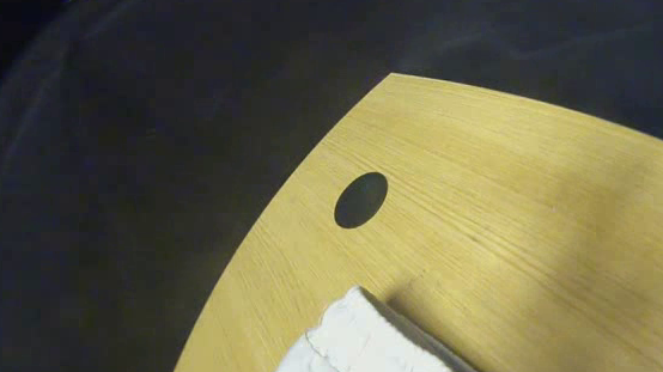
From the point at [528, 275], how far is the point at [183, 229], in cm? Return JSON. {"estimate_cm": 35.2}
Is it the case that the point at [624, 286] is closer to the camera than the point at [505, 334]? Return JSON. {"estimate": true}
How far is the point at [596, 177] from me, looking through this camera, in cm? Return JSON. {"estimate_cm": 19.6}
what's the real distance the point at [644, 144] to the point at [624, 286]
Report lengths in cm. Return JSON. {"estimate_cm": 11.7}
Which of the point at [183, 229] and the point at [639, 209] is the camera farther from? Return JSON. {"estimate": "point at [183, 229]"}
Depth estimate for the point at [528, 275], please. Report lengths in cm. Return JSON. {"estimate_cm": 18.7}
